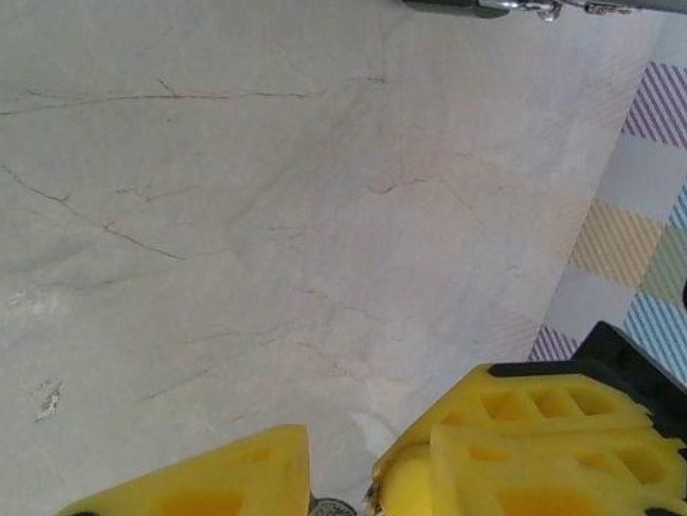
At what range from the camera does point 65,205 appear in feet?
0.451

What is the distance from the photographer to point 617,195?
67.1 cm

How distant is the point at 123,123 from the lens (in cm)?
14.1

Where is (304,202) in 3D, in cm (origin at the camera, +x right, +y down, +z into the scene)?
(-1.5, -2.1, 21.0)

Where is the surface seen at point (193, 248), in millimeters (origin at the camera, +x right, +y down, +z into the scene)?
(-47, -3, 176)

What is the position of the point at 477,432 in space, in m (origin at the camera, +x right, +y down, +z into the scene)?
(0.021, 0.027, 0.085)

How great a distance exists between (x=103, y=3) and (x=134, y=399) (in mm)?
119

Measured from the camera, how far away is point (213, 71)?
0.508 ft

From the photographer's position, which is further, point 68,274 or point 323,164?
point 323,164

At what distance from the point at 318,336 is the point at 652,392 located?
0.146 meters

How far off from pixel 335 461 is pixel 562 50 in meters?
0.302

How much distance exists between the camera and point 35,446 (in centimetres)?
15.9

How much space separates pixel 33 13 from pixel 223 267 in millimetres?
95

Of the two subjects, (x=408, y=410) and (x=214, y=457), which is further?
(x=408, y=410)

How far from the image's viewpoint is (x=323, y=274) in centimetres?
24.0

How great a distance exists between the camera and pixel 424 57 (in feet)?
0.769

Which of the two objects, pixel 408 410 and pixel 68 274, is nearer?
pixel 68 274

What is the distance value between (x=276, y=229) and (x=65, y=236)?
78mm

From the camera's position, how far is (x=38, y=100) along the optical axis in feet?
0.403

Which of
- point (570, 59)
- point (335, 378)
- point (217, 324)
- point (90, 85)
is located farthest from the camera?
point (570, 59)

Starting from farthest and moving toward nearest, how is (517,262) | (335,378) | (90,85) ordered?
1. (517,262)
2. (335,378)
3. (90,85)

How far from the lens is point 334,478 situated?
0.339 m

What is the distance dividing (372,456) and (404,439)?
279 mm
